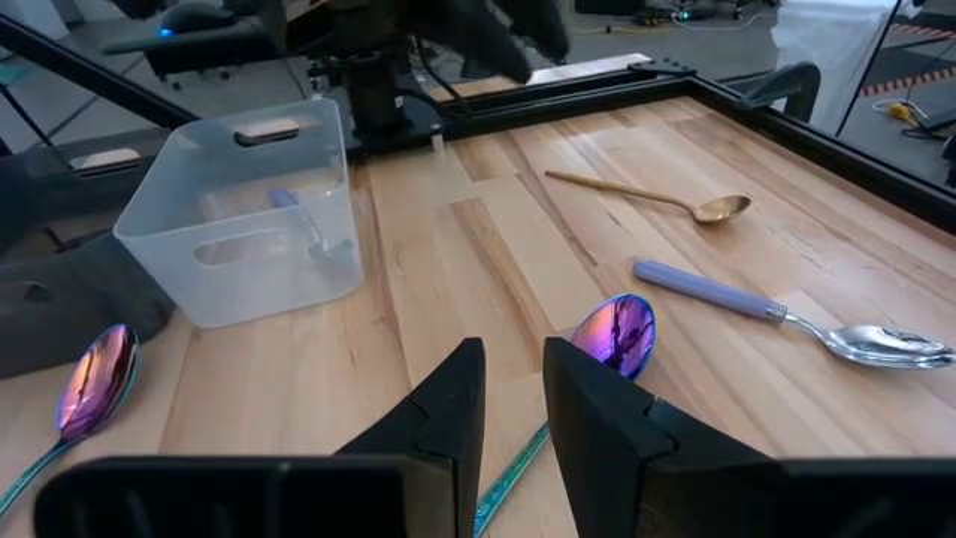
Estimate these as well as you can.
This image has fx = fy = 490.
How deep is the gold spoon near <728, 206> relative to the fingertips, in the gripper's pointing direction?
The axial distance from the jaws to the gold spoon near <728, 206> is 27.8 cm.

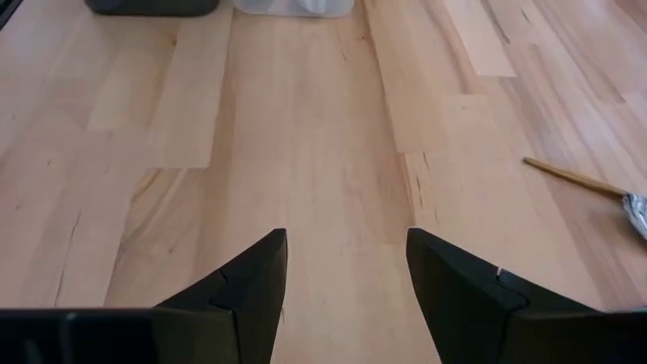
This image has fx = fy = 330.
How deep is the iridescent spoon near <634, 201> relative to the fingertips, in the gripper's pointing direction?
The axial distance from the jaws to the iridescent spoon near <634, 201> is 11.2 cm.

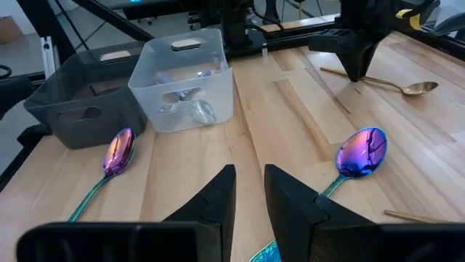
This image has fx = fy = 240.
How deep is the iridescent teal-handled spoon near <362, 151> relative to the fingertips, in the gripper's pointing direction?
The axial distance from the jaws to the iridescent teal-handled spoon near <362, 151> is 13.0 cm.

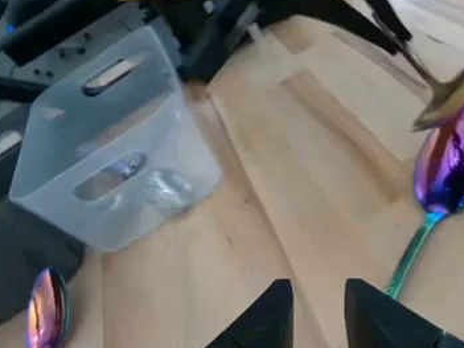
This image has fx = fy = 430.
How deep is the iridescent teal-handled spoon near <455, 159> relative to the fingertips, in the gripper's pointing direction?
The axial distance from the jaws to the iridescent teal-handled spoon near <455, 159> is 13.2 cm.

